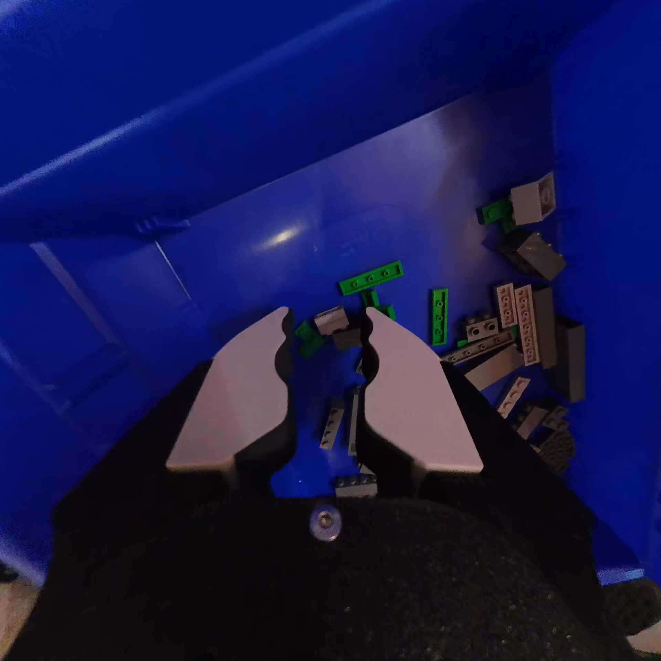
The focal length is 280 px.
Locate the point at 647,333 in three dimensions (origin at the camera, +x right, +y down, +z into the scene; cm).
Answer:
(12.9, 0.1, 11.3)

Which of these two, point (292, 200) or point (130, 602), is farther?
point (292, 200)

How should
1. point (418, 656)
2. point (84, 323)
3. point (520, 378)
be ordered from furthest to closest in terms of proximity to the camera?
point (520, 378), point (84, 323), point (418, 656)

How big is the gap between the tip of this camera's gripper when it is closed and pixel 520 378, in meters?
0.120

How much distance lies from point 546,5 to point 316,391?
0.550 ft

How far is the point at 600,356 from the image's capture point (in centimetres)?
13.7

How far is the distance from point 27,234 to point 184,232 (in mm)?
58

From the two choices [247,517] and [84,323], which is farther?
[84,323]

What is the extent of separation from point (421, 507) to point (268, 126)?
3.85 inches

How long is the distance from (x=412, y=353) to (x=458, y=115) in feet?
0.337

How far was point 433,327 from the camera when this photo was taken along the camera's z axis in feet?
0.490

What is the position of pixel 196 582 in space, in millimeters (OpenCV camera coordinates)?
(-20, 38, 42)

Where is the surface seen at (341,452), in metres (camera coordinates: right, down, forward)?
(0.007, 0.083, 0.189)

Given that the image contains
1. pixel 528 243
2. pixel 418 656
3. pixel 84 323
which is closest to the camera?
pixel 418 656

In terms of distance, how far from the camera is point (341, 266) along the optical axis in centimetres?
13.9

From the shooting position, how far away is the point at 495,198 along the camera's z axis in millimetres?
129

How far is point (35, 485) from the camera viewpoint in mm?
69

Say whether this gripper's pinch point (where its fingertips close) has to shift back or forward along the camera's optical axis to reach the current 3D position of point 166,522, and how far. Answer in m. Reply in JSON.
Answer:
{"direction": "back", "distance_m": 0.092}

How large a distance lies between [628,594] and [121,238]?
446mm

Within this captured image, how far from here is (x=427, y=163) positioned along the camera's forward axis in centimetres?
12.3

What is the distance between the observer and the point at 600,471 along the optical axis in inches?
6.68

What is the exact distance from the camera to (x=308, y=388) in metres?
0.168

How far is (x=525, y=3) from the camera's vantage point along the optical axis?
2.64 inches

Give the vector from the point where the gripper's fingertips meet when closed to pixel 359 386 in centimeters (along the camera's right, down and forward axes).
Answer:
(1.8, 4.2, 2.1)

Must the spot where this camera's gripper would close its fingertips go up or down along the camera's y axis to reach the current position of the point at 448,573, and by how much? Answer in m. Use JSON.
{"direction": "down", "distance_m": 0.047}

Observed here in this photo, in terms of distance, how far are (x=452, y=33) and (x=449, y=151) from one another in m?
0.058

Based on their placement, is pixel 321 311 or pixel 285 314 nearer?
pixel 285 314
